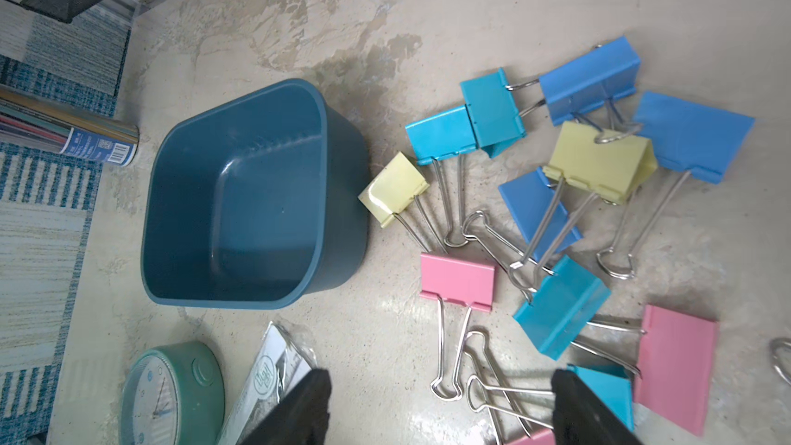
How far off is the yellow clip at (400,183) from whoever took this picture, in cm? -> 24.7 centimetres
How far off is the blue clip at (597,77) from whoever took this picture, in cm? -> 18.1 centimetres
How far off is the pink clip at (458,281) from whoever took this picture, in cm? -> 21.2 centimetres
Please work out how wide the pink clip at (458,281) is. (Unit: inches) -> 1.2 inches
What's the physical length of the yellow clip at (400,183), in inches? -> 1.9 inches
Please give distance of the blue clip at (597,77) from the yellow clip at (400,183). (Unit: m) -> 0.149 metres
